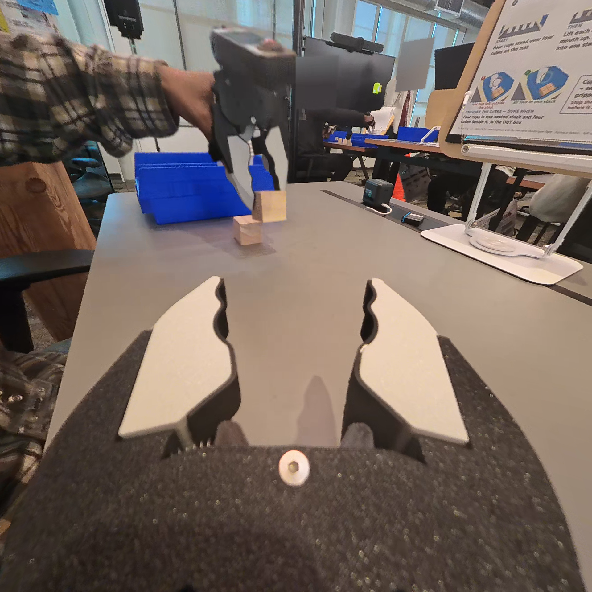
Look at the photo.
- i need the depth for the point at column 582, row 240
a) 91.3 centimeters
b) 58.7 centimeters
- a)
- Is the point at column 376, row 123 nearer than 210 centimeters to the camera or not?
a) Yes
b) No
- b)
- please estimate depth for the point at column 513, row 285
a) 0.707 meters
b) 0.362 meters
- b)
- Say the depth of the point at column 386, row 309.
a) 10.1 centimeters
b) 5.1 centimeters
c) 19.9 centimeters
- a)
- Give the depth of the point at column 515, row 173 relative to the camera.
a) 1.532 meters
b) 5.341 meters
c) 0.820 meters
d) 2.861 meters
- a)
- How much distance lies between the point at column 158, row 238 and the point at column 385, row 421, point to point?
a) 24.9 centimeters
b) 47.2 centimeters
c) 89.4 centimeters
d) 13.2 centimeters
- b)
